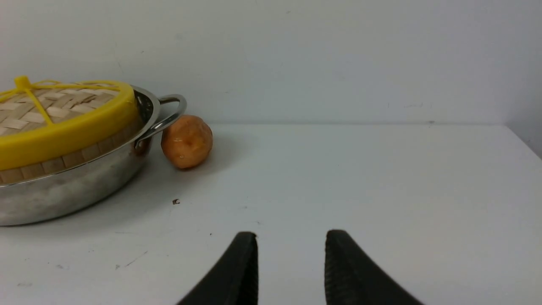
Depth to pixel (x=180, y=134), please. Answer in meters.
It's roughly 0.440 m from the lens.

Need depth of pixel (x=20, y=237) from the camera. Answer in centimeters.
36.1 cm from the camera.

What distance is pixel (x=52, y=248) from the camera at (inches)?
13.7 in from the camera.

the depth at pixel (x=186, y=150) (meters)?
That's 0.441 m.

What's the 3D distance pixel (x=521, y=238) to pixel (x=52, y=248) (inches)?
~16.6 in

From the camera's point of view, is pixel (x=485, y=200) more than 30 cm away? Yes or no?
yes

